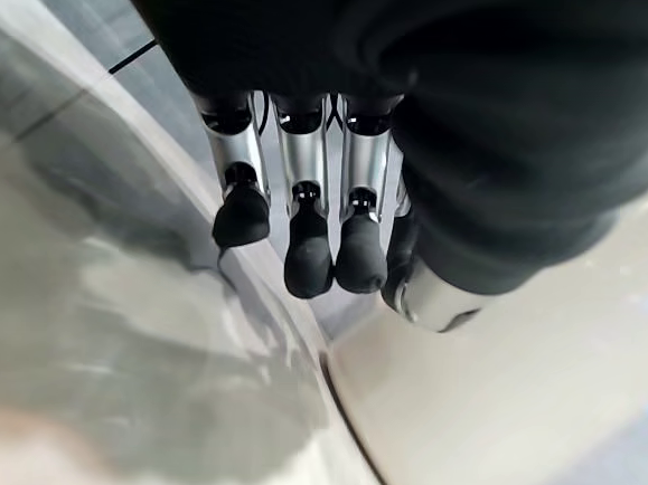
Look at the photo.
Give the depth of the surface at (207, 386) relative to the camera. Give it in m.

Maybe 0.074 m.

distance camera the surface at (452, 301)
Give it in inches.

That's 3.2 in.

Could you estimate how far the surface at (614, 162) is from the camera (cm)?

Roughly 4.3 cm.

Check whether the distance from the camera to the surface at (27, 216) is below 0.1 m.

Yes

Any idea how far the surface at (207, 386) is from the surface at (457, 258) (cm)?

The distance is about 5.8 cm.

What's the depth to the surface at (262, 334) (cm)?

Approximately 11.9 cm.

